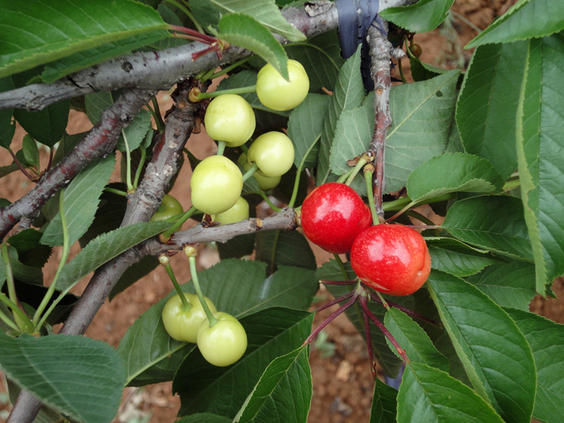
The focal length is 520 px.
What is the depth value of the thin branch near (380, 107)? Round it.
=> Maybe 17 cm.
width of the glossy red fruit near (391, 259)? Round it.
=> It measures about 2 cm.
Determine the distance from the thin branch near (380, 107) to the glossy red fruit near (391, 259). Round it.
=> Roughly 5 cm in a straight line.
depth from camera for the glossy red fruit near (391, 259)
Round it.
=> I'd say 14 cm.
